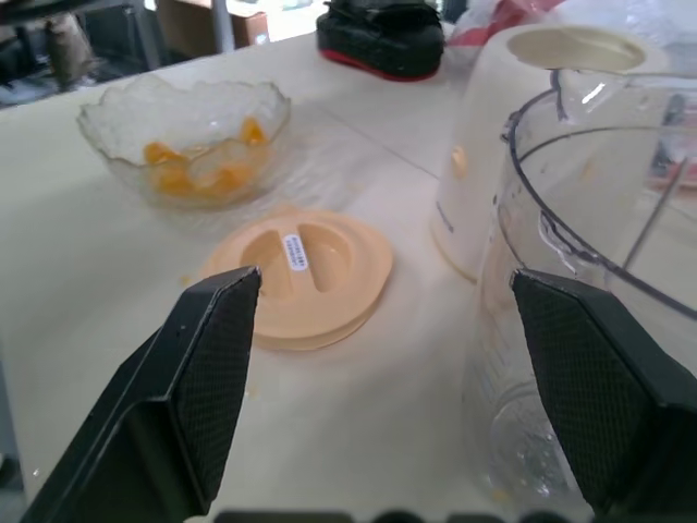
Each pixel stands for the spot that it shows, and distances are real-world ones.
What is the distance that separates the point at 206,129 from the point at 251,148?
0.129m

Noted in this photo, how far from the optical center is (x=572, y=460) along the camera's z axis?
0.246 ft

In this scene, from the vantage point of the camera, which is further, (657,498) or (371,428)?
(371,428)

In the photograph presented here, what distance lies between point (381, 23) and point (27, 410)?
568mm

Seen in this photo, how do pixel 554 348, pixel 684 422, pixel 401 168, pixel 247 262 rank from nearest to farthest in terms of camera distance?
pixel 684 422
pixel 554 348
pixel 247 262
pixel 401 168

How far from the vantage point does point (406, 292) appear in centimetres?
31.4

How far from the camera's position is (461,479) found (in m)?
0.218

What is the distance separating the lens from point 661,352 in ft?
0.209

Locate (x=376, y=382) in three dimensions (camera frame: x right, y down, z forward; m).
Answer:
(0.020, 0.074, 0.262)

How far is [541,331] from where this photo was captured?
8.8 cm

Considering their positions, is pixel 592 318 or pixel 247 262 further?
pixel 247 262

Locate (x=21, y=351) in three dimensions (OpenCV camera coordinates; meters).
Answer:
(-0.221, 0.062, 0.289)

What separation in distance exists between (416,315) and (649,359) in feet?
0.779

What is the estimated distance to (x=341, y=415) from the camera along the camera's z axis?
9.72 inches

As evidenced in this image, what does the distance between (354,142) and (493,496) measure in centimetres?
36.6

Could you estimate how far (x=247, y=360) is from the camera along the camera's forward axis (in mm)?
93

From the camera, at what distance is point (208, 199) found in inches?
14.91

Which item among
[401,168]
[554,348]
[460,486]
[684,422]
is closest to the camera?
[684,422]

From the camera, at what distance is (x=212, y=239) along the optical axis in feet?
1.180

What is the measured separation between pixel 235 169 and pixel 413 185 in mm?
166

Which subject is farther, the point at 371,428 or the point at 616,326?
the point at 371,428

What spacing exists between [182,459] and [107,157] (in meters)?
0.355

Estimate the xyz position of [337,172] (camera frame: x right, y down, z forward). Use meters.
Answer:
(-0.006, -0.089, 0.429)
